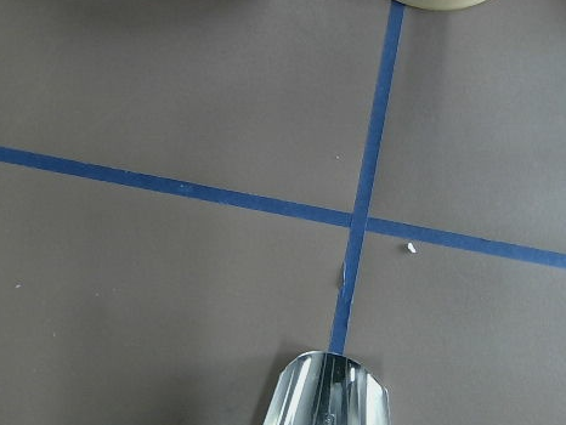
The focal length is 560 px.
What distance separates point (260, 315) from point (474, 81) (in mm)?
220

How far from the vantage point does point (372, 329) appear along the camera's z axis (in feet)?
1.247

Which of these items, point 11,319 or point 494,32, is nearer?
point 11,319

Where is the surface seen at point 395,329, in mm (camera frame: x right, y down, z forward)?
(76, 79, 381)

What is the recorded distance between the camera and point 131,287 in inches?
14.66

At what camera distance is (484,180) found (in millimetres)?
391

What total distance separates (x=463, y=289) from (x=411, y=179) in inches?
3.27

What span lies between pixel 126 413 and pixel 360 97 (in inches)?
10.33

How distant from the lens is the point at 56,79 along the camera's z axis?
14.85 inches

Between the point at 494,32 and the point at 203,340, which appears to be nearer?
the point at 203,340

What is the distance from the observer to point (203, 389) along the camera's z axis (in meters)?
0.371

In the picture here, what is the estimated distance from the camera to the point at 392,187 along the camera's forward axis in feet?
1.269

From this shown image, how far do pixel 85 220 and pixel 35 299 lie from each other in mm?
60

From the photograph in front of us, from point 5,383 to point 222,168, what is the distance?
198 millimetres

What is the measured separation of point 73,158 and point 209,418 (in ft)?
0.638

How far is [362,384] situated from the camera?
367 mm

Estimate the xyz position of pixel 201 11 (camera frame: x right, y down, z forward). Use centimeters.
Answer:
(-5.7, -13.9, 38.6)

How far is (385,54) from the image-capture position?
0.392m

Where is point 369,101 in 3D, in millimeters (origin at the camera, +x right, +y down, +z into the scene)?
(60, -77, 389)

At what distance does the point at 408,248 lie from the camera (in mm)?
385
